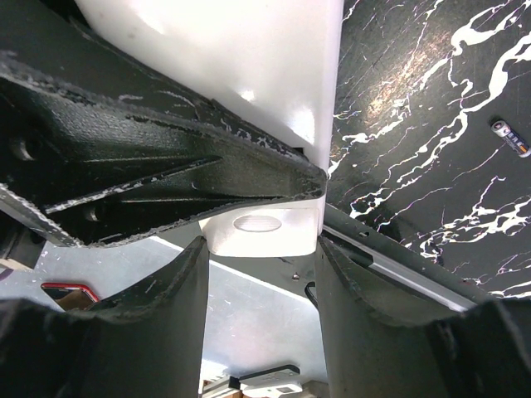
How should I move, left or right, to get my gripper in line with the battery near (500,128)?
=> Should be right.
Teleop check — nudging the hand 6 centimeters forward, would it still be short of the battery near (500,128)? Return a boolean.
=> true
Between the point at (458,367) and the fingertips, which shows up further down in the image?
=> The point at (458,367) is further down in the image.
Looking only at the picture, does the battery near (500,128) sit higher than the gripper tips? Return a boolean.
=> True.
